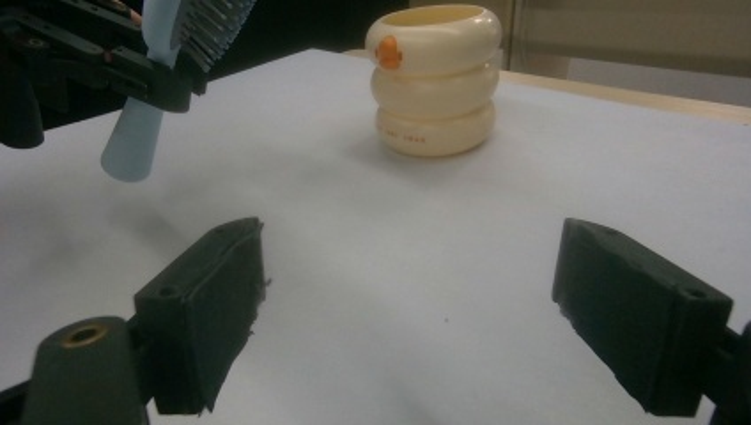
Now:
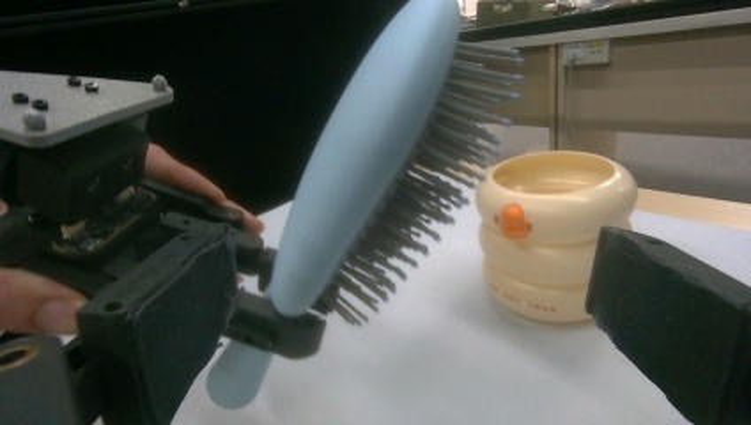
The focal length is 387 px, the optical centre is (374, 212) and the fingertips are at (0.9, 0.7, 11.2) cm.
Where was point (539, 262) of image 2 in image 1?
[413, 97]
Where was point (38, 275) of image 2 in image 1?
out of view
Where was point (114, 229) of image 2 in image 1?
out of view
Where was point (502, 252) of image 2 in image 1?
[385, 93]
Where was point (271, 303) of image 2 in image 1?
[146, 52]
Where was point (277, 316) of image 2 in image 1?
[151, 63]
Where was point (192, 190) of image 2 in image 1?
out of view
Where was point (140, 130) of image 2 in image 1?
out of view
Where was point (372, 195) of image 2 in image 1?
out of view
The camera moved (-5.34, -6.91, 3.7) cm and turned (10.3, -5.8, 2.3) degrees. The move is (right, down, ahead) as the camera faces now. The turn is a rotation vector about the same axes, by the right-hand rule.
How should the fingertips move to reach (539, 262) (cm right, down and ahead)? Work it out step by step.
Same point in image 1: (413, 97)
Lens distortion: small
Without the rotation = (413, 97) rotated by (-10.3, 5.8, -2.3) degrees = (448, 166)
Parallax in y = 166 - 262 = -96 px
Pixels from centre = 166 - 212 = -46 px
Depth = (focal length * move down - pixels from centre * move ahead) / parallax = (387 * (-6.91) - (-46) * 3.7) / (-96) = (-2674.17 - (-170.2)) / (-96) = -2503.97 / (-96) = 26.1 cm
Right of the camera = (x - centre x) * depth / focal length = (539 - 374) * 26.1 / 387 = 11.1 cm
Down from the camera = (y - centre y) * depth / focal length = (262 - 212) * 26.1 / 387 = 3.4 cm
Offset = (right, down, depth) - fingertips = (11.1, 3.4, 26.1) - (0.9, 0.7, 11.2) = (10.2, 2.7, 14.9) cm
Would closing now pinch that exact spot? no
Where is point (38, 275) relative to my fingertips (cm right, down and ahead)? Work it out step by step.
Same point in image 1: out of view, so can't triangulate
Depth by eye ~ 13.5 cm
Right of the camera ~ -11.9 cm
Down from the camera ~ 2.2 cm
Offset = (right, down, depth) - fingertips = (-11.9, 2.2, 13.5) - (0.9, 0.7, 11.2) = (-12.8, 1.5, 2.3) cm
Would closing now pinch that exact spot? no
